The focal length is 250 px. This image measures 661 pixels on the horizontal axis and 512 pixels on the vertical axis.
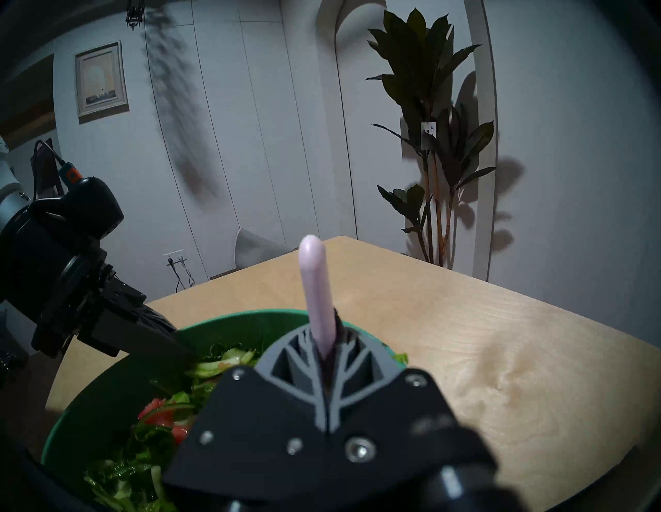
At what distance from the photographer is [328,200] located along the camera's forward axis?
238.4 cm

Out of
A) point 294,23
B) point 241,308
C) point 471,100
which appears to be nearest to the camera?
point 241,308

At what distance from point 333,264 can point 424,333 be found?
0.786 feet

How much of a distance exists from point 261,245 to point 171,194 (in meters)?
0.85

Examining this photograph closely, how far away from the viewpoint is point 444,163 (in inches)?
45.00

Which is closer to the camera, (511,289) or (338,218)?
(511,289)

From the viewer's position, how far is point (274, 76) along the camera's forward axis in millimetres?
2066

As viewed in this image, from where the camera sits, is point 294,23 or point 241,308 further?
point 294,23

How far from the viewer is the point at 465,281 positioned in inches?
13.75

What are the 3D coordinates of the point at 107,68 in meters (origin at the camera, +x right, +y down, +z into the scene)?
(-1.646, -1.410, 1.391)

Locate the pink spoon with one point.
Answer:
(316,285)

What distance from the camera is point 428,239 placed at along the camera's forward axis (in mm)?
1385

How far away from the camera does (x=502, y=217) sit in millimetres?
1293

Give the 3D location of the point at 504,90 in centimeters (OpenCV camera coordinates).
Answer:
(87.7, -82.1, 104.6)

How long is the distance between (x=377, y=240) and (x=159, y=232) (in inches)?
73.09

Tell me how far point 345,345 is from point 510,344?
227 millimetres

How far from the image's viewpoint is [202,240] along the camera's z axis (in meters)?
2.13

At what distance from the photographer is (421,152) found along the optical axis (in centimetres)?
123.5
